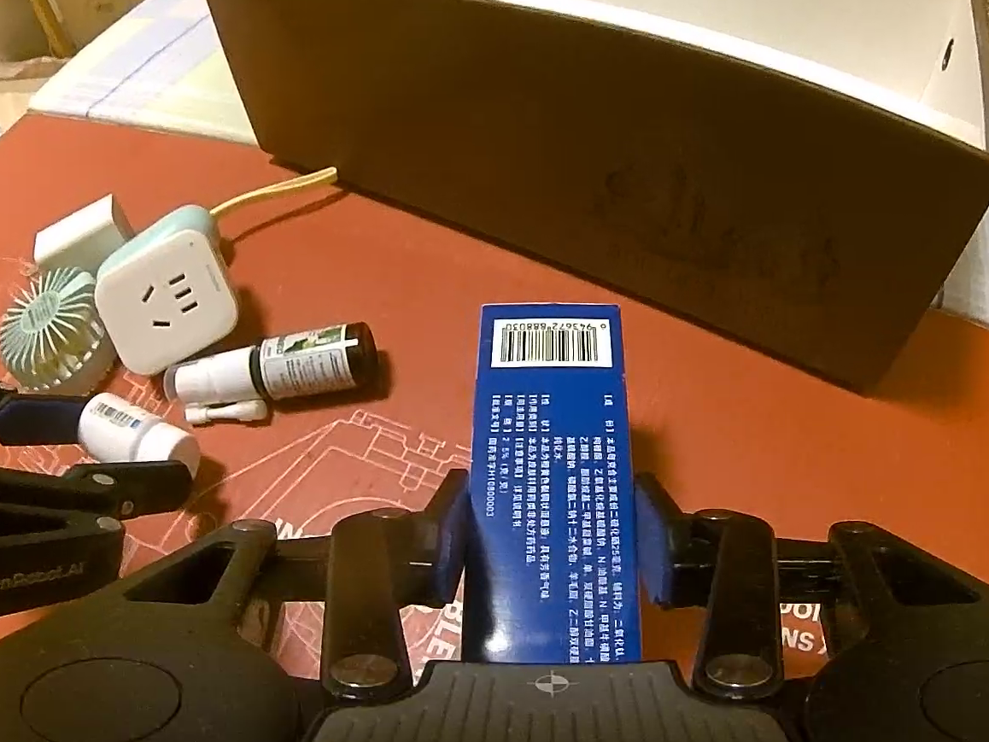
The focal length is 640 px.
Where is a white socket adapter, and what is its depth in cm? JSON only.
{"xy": [166, 295], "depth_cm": 22.5}
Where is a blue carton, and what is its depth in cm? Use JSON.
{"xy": [550, 562], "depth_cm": 11.9}
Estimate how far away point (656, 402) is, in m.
0.235
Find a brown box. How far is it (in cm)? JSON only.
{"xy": [725, 99], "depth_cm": 16.8}
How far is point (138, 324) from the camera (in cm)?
22.1
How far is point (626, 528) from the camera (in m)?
0.122
